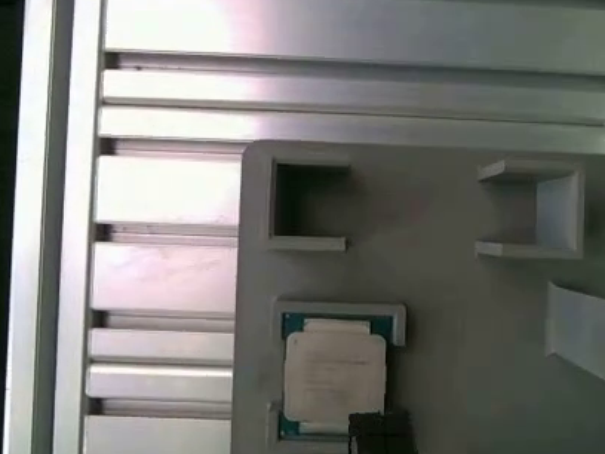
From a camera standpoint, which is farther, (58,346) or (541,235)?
(58,346)

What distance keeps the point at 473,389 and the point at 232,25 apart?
20.1 cm

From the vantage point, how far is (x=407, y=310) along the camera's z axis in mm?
266

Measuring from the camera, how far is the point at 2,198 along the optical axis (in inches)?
45.35

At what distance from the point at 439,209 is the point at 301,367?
93mm

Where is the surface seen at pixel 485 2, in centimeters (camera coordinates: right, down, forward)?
(8.7, -10.7, 26.9)

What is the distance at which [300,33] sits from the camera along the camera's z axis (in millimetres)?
273

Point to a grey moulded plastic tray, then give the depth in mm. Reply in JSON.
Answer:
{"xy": [466, 333], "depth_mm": 265}

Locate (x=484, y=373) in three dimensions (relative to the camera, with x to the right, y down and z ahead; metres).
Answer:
(0.083, 0.066, 0.264)

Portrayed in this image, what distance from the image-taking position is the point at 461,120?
270mm

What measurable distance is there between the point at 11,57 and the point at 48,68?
1000 mm

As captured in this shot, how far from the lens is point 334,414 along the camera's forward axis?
0.255 m

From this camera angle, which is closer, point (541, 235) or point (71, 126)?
point (541, 235)

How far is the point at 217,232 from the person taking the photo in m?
0.277

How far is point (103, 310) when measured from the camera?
0.282 metres

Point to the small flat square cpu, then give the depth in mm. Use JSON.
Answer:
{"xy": [332, 376], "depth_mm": 253}

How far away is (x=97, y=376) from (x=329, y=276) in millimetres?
117

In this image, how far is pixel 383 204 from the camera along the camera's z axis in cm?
26.6
